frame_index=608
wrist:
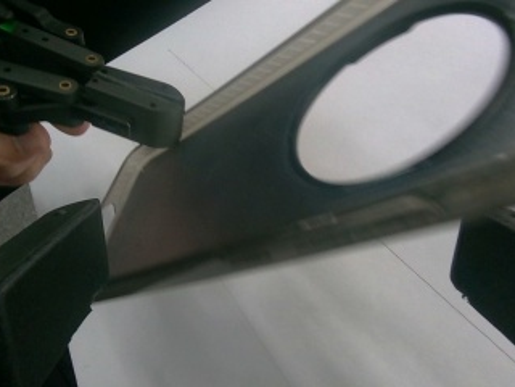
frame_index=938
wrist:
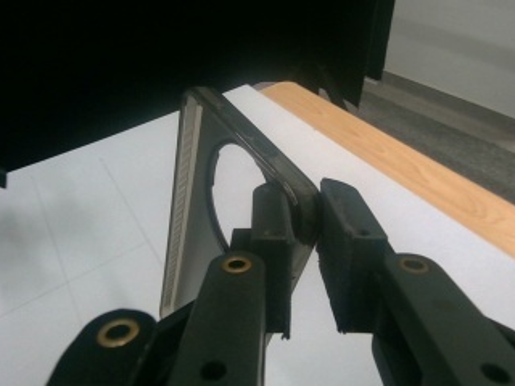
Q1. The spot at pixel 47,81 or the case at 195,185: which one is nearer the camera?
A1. The case at 195,185

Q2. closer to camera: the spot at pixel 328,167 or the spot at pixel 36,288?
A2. The spot at pixel 36,288

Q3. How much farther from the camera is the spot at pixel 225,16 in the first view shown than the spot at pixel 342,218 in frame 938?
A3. 335 mm

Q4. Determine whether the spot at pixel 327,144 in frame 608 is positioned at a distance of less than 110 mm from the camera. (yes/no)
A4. No

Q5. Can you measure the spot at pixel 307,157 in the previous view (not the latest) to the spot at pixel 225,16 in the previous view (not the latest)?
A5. 251 mm

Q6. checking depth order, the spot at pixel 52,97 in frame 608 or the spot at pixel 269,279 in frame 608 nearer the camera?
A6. The spot at pixel 52,97 in frame 608

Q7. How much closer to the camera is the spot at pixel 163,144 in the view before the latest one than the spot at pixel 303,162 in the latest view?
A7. 342 mm

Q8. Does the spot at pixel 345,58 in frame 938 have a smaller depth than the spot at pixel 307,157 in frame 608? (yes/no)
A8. No

